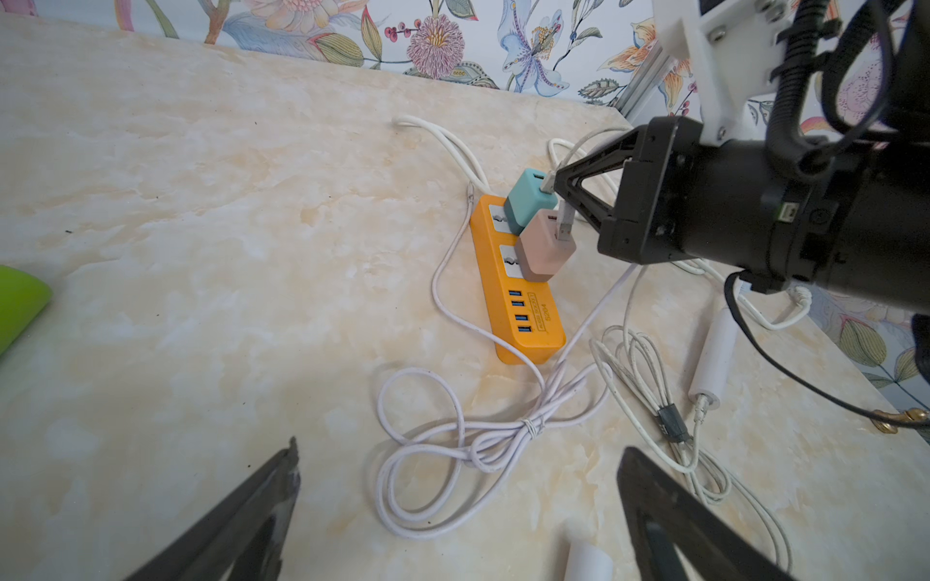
Operator: Quick one: fingertip distance to the orange power strip seen at [521, 303]? No need to be exact. Spell it out.
Robot: Eighteen centimetres
